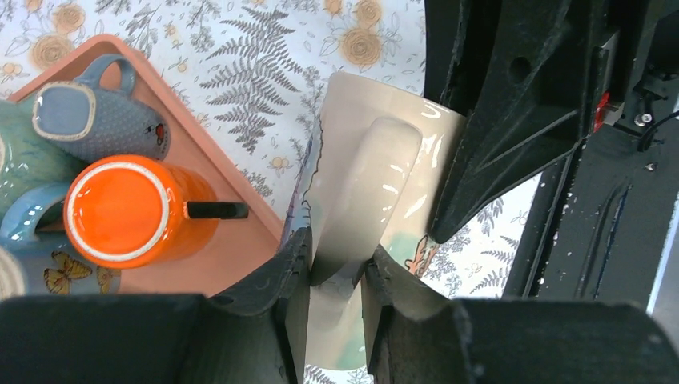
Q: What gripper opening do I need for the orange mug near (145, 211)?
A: 3.0 inches
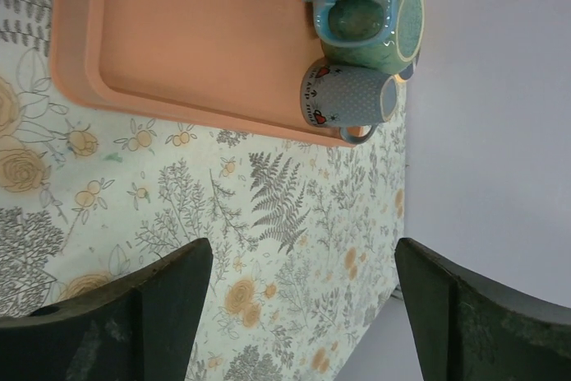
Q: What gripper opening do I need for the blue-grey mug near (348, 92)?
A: 3.9 inches
